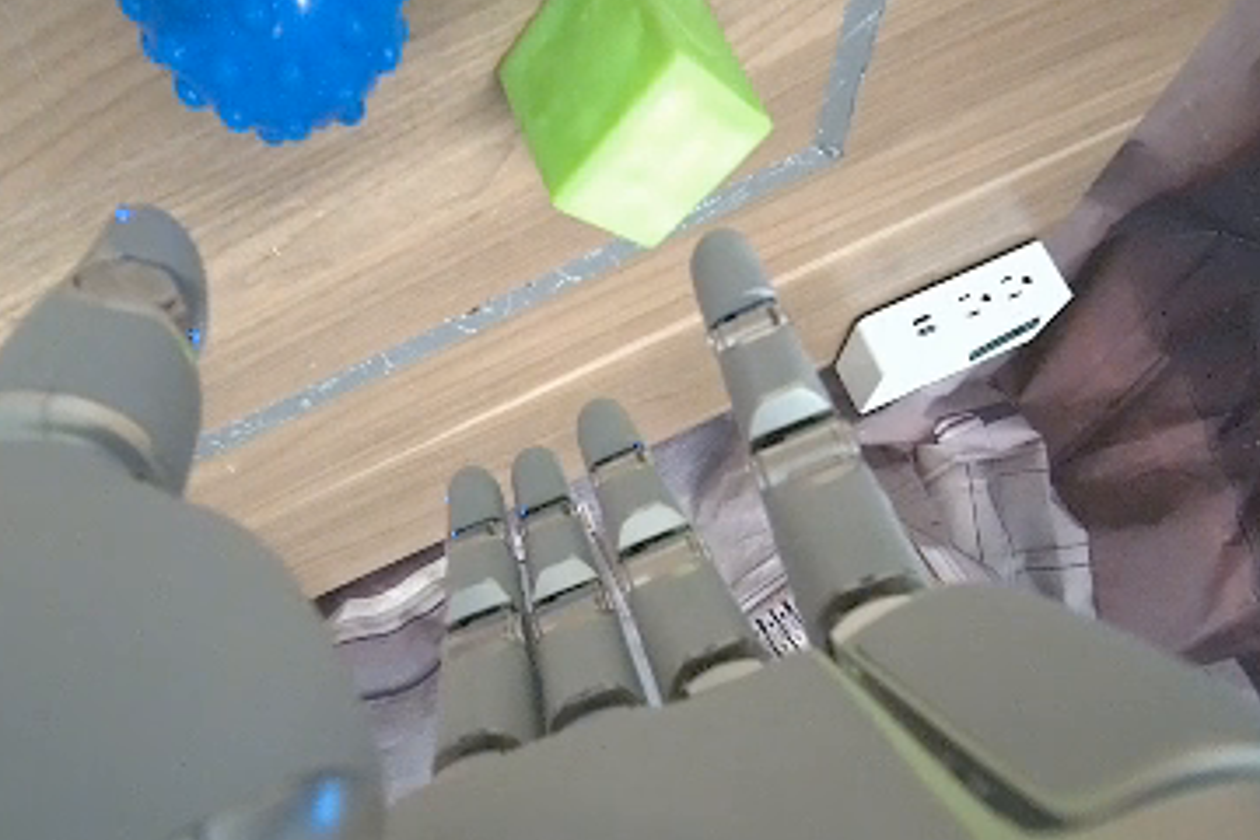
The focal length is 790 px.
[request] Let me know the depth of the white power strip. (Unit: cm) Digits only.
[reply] 53.8
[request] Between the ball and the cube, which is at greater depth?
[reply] cube
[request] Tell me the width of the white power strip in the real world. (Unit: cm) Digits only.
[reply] 6.7
